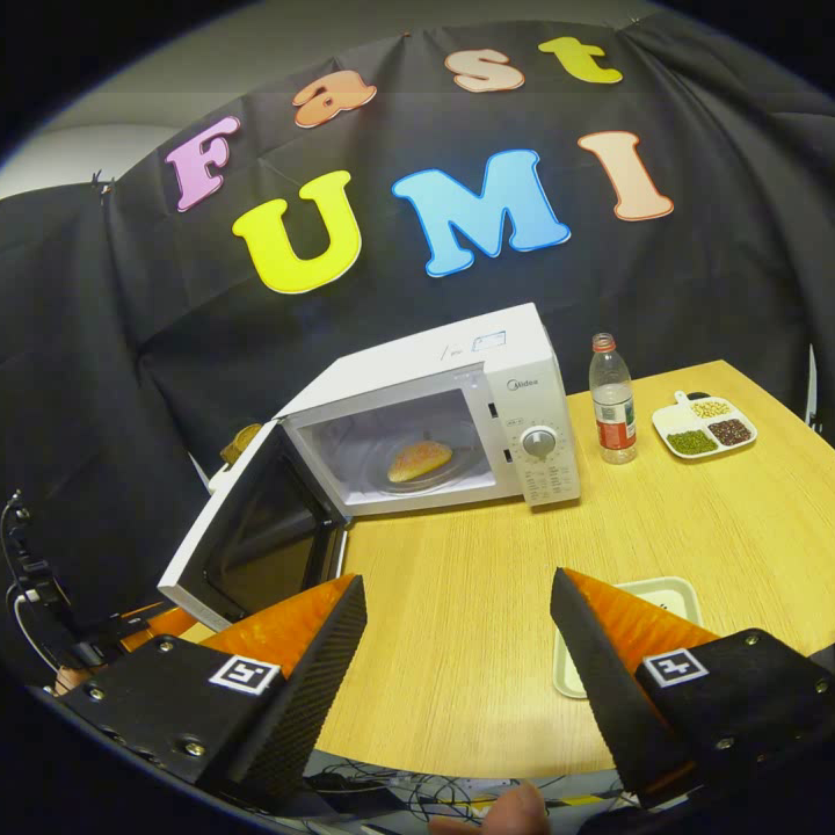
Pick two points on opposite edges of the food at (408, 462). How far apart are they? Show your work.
Real size ≈ 11.7 cm
Edges: (388, 471), (447, 446)
Size in pixels = sqrt((447 - 388)^2 + (471 - 446)^2) = 64 px
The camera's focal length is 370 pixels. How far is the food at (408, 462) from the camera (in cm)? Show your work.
Depth = focal length * real size / size in pixels = 370 * 11.7 / 64 = 67.6 cm
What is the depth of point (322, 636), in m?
0.095
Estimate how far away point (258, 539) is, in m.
0.376
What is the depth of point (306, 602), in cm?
11.7
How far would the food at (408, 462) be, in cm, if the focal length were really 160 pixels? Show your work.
Depth = focal length * real size / size in pixels = 160 * 11.7 / 64 = 29.2 cm
